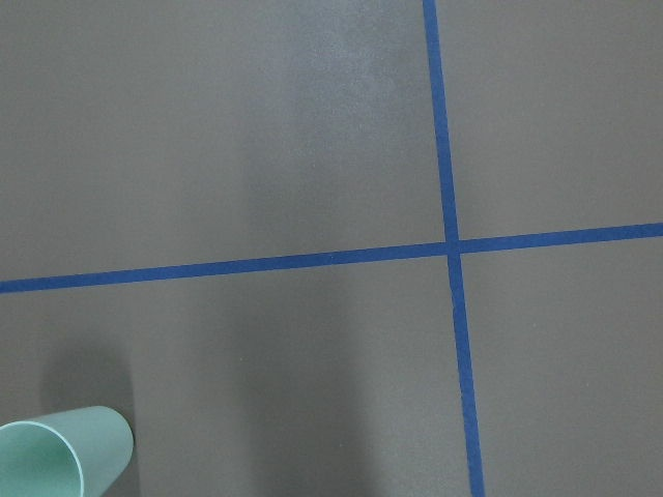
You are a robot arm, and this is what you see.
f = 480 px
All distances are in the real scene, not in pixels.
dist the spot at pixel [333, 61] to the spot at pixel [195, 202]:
16 cm.
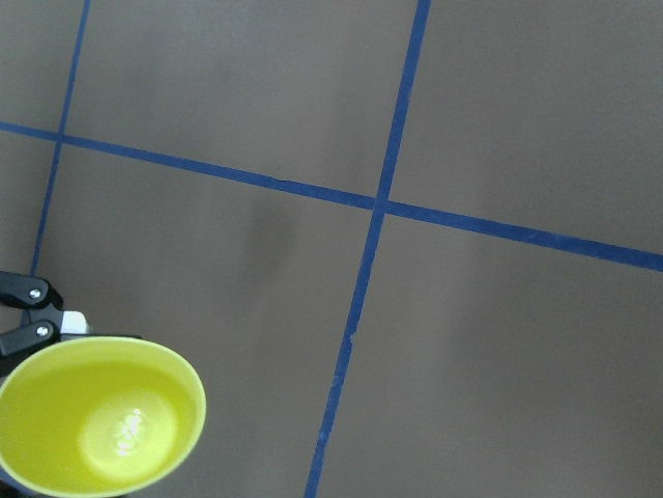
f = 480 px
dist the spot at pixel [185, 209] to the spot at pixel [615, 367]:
36 cm.
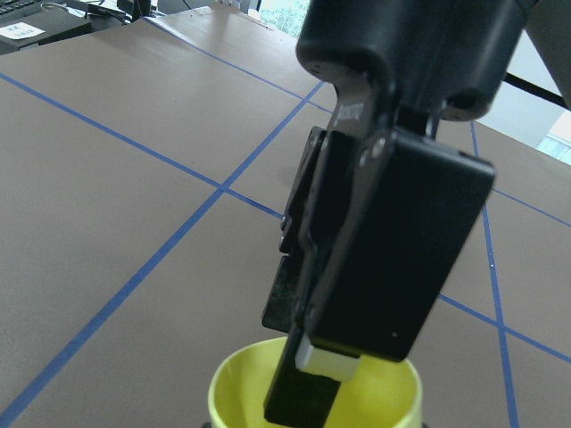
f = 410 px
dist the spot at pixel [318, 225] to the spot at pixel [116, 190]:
40 cm.
